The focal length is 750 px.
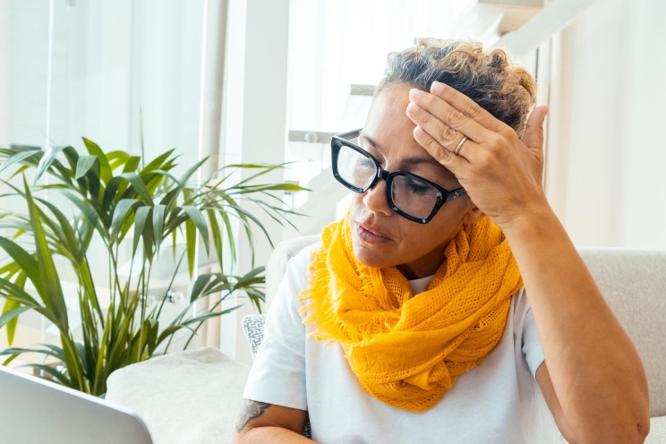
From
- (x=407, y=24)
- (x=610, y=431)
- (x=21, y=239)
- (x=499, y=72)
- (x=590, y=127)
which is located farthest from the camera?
(x=590, y=127)

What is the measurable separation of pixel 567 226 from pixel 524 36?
4.28ft

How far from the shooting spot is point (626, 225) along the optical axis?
386 centimetres

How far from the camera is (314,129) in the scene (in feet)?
9.05

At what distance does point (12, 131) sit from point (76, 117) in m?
0.19

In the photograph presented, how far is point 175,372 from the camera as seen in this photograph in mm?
1413

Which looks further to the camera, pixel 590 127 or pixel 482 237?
pixel 590 127

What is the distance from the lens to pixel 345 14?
9.45 ft

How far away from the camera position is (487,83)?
0.96m

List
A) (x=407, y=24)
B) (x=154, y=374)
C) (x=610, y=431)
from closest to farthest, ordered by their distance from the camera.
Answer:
(x=610, y=431), (x=154, y=374), (x=407, y=24)

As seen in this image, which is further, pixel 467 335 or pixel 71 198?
pixel 71 198

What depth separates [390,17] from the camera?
301 centimetres

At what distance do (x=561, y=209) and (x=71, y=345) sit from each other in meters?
3.00

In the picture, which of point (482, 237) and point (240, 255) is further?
point (240, 255)

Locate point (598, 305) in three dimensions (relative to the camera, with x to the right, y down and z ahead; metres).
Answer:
(0.30, 0.09, 0.82)

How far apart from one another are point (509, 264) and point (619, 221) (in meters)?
3.20

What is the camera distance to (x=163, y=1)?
2623 millimetres

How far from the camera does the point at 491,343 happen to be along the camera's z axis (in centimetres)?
96

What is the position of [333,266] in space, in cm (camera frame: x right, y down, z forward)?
(0, 6, 103)

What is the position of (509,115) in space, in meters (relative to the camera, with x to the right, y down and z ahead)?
(0.23, -0.14, 0.97)

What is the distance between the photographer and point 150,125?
8.74 feet

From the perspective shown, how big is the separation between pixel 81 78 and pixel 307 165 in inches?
31.2

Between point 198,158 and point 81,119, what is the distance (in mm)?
405
